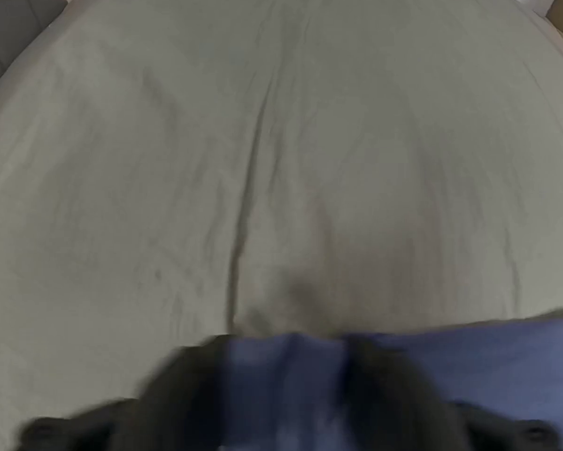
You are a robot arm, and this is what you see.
Measured in 3D, the distance from pixel (296, 311) to pixel (448, 16) is 15 in.
A straight line from pixel (379, 16) to pixel (191, 9) would be 8 in long.
Between pixel (126, 91) and pixel (403, 6), the nearer to the camera turns out to be pixel (126, 91).
From pixel (272, 293) to pixel (126, 91) it is 7 in.
Pixel (296, 311) has a depth from the camera of 4 in.
